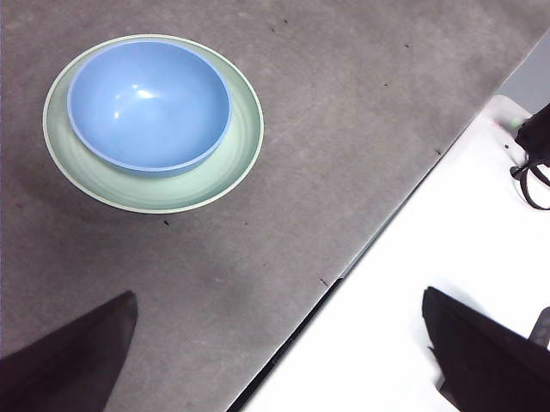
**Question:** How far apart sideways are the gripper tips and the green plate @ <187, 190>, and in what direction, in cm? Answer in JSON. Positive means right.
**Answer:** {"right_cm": -9.0}

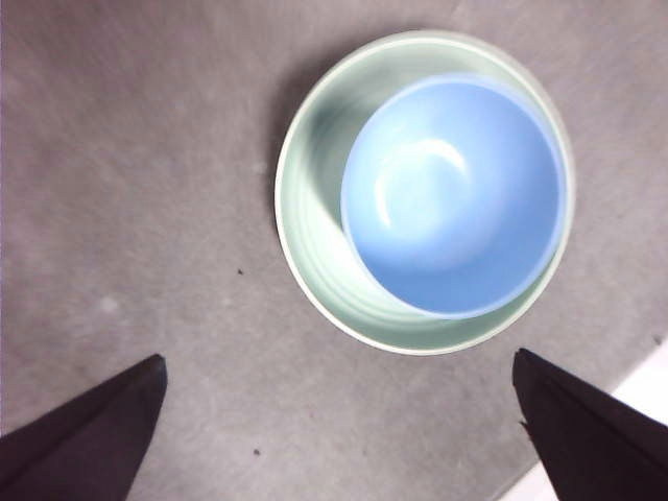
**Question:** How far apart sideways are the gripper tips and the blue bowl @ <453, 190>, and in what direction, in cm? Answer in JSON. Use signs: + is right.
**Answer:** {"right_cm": 7.7}

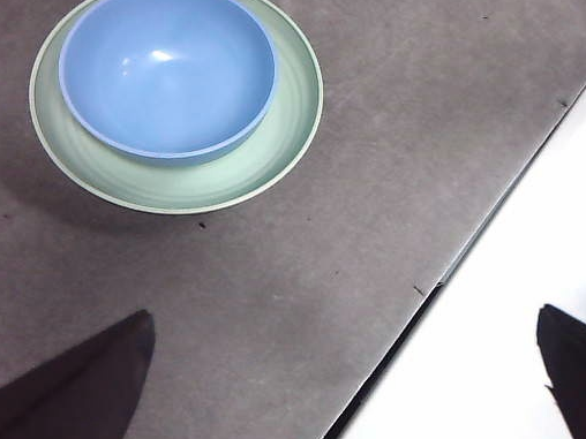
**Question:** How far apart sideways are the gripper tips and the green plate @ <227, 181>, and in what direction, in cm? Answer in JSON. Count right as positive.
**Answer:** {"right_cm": -8.6}

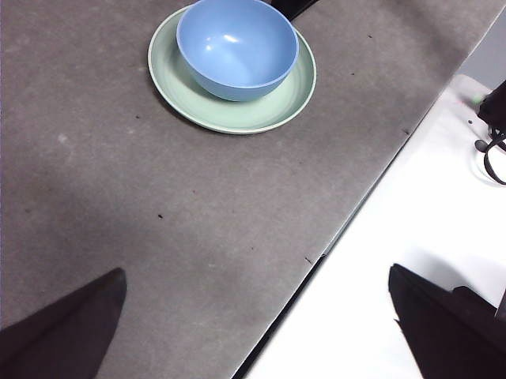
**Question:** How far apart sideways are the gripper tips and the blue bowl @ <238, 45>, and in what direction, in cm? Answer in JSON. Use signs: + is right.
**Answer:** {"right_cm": -2.7}

